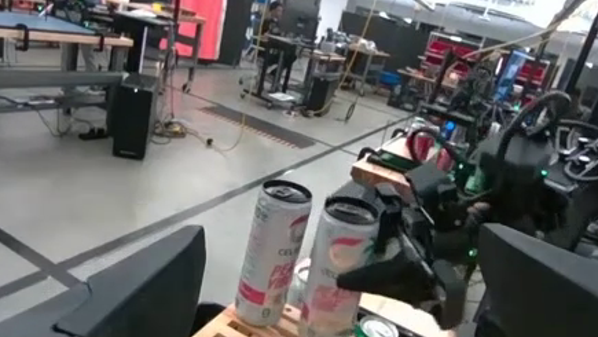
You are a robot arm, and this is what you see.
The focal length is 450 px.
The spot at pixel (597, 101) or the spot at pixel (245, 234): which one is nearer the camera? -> the spot at pixel (597, 101)
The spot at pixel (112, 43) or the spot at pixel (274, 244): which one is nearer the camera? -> the spot at pixel (274, 244)
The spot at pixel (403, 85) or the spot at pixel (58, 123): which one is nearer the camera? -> the spot at pixel (58, 123)
